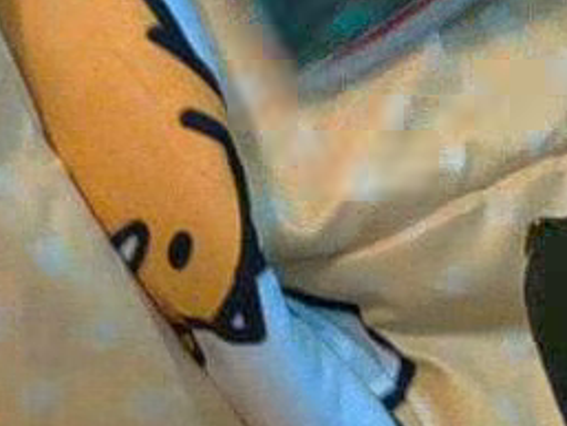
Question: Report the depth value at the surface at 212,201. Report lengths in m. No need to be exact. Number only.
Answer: 0.24

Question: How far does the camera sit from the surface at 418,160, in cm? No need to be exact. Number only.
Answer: 28

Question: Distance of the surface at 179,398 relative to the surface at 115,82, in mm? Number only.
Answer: 91

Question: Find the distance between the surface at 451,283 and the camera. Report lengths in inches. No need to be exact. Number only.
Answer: 12

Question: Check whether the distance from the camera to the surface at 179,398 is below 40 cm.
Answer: yes

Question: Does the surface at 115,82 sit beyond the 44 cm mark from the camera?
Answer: no

